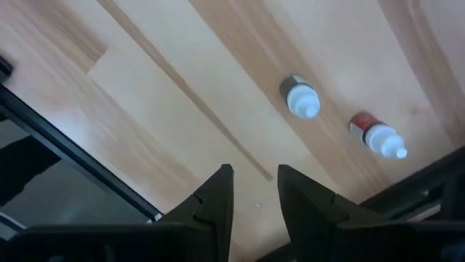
1. If the picture were gradually cropped from its right side, which of the white cap located at column 302, row 99 or the tiny bottle located at column 376, row 134 would survive longer?
The white cap
2. If you average the pixel positions of the white cap located at column 302, row 99 and the tiny bottle located at column 376, row 134, is the result to the left or right of the white cap located at column 302, row 99?
Right
